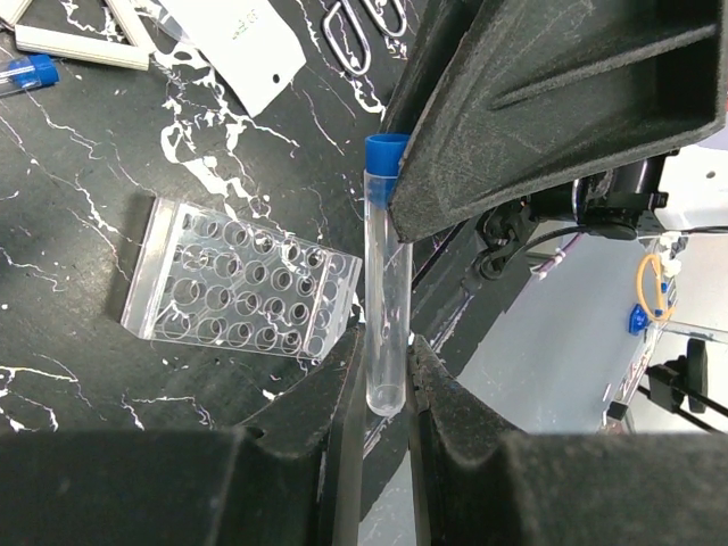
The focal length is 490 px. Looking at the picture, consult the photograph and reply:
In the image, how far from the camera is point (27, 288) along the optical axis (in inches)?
9.90

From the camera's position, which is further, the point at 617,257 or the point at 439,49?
the point at 617,257

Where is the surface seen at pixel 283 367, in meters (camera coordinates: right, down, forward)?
(-0.057, 0.069, 0.358)

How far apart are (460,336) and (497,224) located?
0.120 metres

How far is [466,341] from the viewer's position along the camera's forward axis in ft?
1.635

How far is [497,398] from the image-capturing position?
56.0 centimetres

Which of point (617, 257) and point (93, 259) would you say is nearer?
point (93, 259)

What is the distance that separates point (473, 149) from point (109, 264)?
23.3 centimetres

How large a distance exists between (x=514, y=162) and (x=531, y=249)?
0.472m

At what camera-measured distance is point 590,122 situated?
116 mm

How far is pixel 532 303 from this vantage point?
577 mm

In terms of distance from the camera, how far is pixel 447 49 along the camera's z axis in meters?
0.120

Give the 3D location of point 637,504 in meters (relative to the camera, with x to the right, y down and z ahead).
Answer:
(0.017, 0.015, 0.030)

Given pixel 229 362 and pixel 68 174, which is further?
pixel 229 362

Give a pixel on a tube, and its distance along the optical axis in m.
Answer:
[386, 286], 0.130 m

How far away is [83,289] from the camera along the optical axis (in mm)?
268

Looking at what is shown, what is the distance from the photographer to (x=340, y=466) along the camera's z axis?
7.4 centimetres

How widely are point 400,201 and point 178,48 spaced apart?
23.1cm
